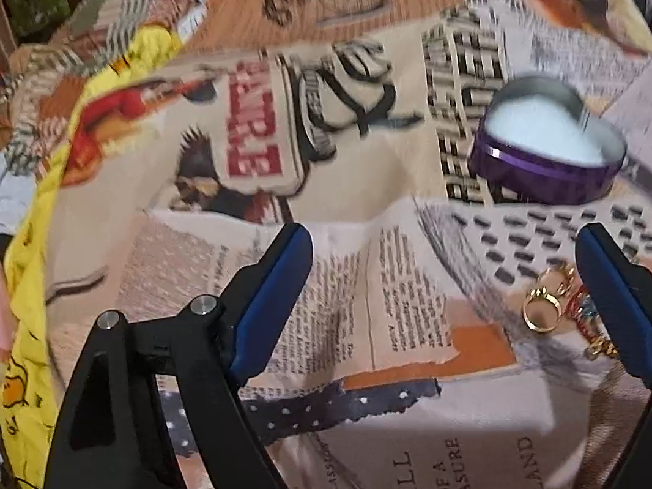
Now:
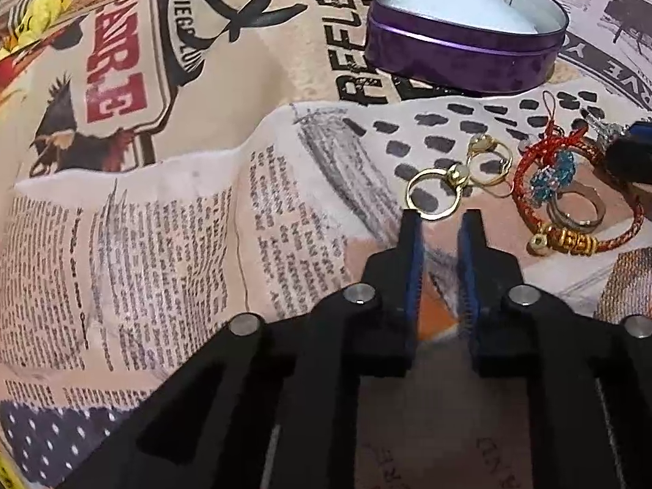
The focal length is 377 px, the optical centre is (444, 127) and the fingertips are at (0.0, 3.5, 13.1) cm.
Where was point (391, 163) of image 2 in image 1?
[484, 249]
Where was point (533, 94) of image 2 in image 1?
[593, 206]
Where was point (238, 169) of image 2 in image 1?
[368, 239]
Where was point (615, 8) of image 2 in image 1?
out of view
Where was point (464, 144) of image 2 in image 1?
[537, 242]
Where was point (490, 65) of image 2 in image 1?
[563, 182]
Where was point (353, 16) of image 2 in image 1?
[459, 129]
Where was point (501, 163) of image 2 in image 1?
[562, 262]
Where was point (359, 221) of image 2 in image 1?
[457, 286]
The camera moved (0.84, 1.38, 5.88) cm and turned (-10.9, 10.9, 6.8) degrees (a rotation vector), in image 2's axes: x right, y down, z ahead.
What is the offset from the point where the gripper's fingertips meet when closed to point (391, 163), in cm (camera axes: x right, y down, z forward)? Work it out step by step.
Same point in image 1: (484, 249)
Lens distortion: too large to triangulate
Estimated depth ≈ 13.9 cm
Right of the camera = (x - centre x) · depth / focal length = (391 - 444) · 13.9 / 377 = -2.0 cm
Down from the camera = (y - centre y) · depth / focal length = (163 - 127) · 13.9 / 377 = 1.3 cm
Offset = (right, down, depth) - fingertips = (-2.0, 1.3, 13.9) - (0.0, 3.5, 13.1) = (-2.0, -2.2, 0.8) cm
Between the fingers? no
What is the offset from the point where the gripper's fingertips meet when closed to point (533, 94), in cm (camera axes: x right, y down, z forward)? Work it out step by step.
Same point in image 1: (593, 206)
Lens distortion: too large to triangulate
Estimated depth ≈ 18.7 cm
Right of the camera = (x - centre x) · depth / focal length = (533 - 444) · 18.7 / 377 = 4.4 cm
Down from the camera = (y - centre y) · depth / focal length = (94 - 127) · 18.7 / 377 = -1.6 cm
Offset = (right, down, depth) - fingertips = (4.4, -1.6, 18.7) - (0.0, 3.5, 13.1) = (4.4, -5.1, 5.6) cm
Between the fingers? no
